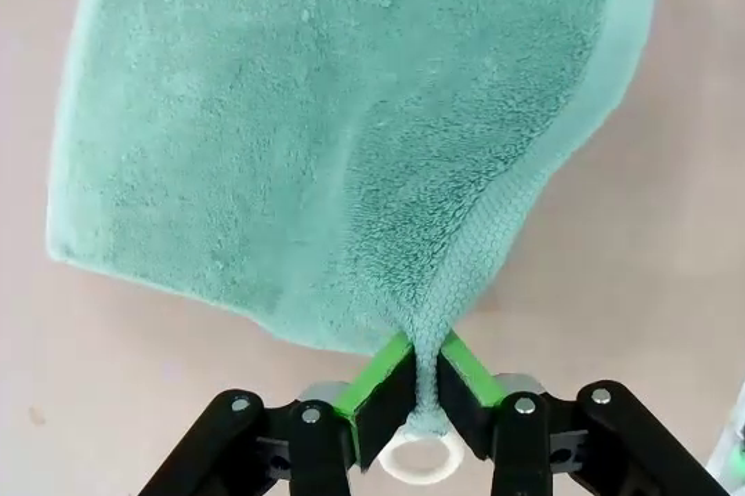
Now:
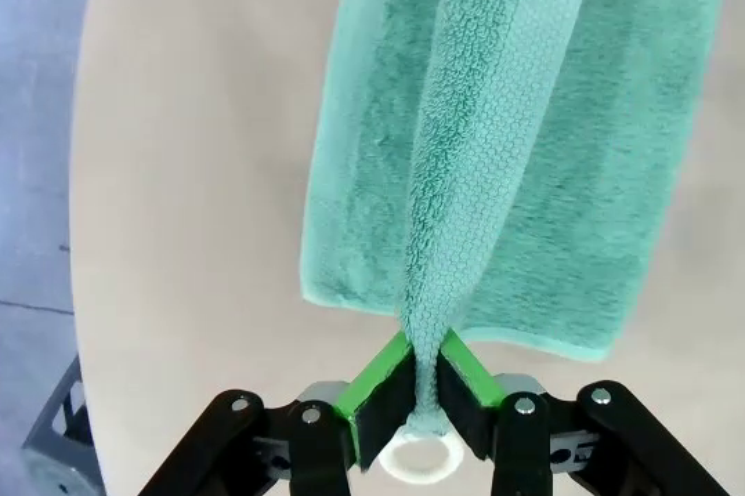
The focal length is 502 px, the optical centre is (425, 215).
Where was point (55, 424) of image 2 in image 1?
hidden
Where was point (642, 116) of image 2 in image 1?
[235, 104]
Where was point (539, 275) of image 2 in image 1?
[175, 241]
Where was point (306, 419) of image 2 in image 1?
on the gripper
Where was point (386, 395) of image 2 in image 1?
on the gripper
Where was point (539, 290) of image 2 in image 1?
[178, 254]
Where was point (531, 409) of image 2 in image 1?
on the gripper
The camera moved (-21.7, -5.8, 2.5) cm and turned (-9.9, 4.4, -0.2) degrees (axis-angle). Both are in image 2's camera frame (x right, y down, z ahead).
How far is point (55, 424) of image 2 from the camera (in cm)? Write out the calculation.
Same point in image 1: hidden, so can't triangulate
Estimated depth ≈ 112.2 cm
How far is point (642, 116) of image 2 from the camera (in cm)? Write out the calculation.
Same point in image 1: (235, 104)
Lens distortion: too large to triangulate
Estimated depth ≈ 20.6 cm
